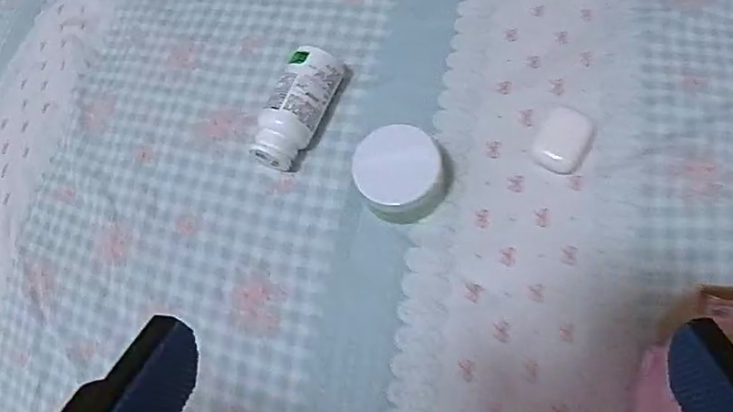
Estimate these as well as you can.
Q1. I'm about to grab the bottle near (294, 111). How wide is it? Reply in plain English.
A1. Looks like 4.8 cm.

